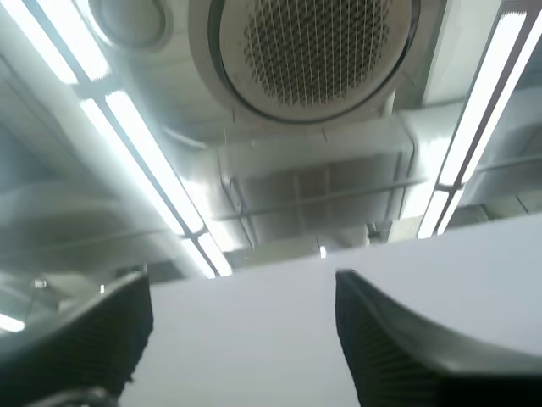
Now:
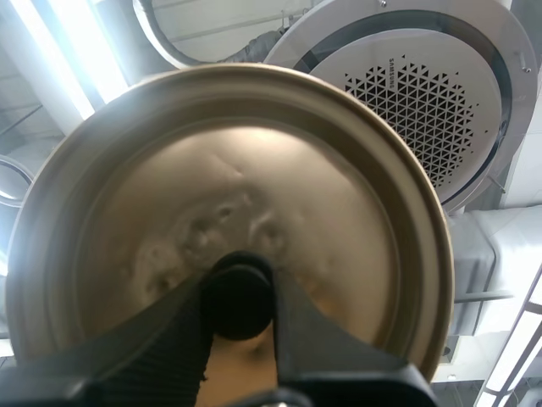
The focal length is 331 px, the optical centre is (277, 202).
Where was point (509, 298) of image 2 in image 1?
[425, 182]
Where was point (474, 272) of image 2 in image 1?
[398, 163]
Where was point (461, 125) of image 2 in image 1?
[378, 21]
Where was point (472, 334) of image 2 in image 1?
[398, 217]
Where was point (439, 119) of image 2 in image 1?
[360, 15]
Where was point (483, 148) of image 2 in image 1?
[398, 44]
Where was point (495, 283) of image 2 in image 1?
[415, 170]
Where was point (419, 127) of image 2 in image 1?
[344, 24]
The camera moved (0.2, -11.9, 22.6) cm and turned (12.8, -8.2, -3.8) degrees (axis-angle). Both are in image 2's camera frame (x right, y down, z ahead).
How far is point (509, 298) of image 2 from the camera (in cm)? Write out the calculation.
Match in image 1: (425, 182)
Lens distortion: small
Corrected for the turn = (425, 182) rotated by (-12.8, 8.2, 3.8) degrees = (488, 271)
Parallax in y = 271 - 298 = -27 px
Pixels from centre = 271 - 202 = 69 px
Depth = (focal length × move down - pixels from centre × move ahead) / parallax = (331 × (-11.9) - 69 × 22.6) / (-27) = (-3938.9 - 1559.4) / (-27) = -5498.3 / (-27) = 203.6 cm
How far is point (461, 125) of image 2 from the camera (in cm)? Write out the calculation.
Match in image 1: (378, 21)
Lens distortion: small
Corrected for the turn = (378, 21) rotated by (-12.8, 8.2, 3.8) degrees = (430, 109)
Parallax in x = 430 - 461 = -31 px
Pixels from centre = 430 - 277 = 153 px
Depth = (focal length × move right - pixels from centre × move ahead) / parallax = (331 × 0.2 - 153 × 22.6) / (-31) = (66.2 - 3457.8) / (-31) = -3391.6 / (-31) = 109.4 cm
